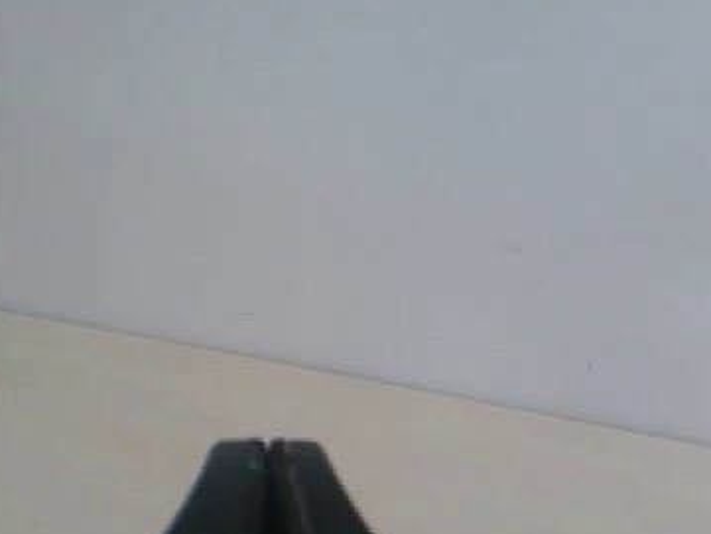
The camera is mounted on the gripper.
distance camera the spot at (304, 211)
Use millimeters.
688
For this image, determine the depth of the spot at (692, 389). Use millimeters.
742
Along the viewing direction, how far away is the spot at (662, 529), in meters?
0.635
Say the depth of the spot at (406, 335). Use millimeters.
728
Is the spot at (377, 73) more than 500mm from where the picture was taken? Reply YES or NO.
YES
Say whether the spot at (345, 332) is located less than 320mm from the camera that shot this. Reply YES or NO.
NO
